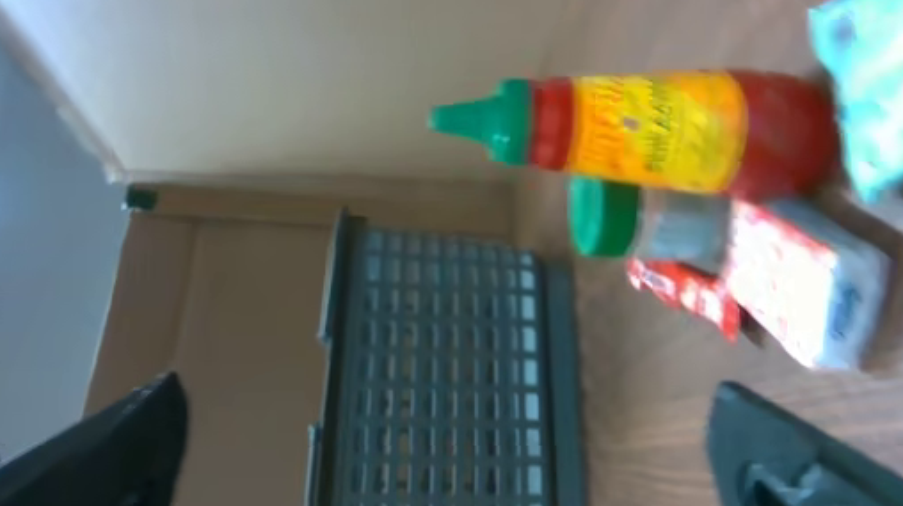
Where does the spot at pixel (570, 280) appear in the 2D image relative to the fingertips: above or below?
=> The spot at pixel (570, 280) appears above the fingertips in the 2D image.
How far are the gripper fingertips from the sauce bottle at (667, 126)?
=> Distance is 19.5 centimeters.
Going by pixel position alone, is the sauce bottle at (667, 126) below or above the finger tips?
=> In the 2D image, the sauce bottle at (667, 126) is above the finger tips.
